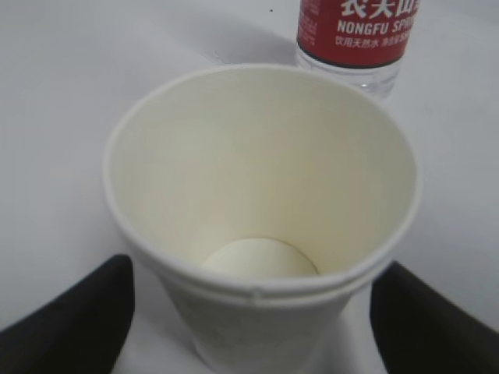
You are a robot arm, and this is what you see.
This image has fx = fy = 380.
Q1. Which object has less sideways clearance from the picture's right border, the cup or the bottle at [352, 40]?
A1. the bottle

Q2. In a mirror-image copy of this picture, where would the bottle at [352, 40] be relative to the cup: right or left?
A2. left

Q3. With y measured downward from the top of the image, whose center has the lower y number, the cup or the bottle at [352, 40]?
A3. the bottle

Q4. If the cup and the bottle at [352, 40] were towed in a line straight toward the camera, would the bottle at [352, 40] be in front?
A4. no

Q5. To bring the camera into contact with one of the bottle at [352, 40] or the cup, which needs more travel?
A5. the bottle

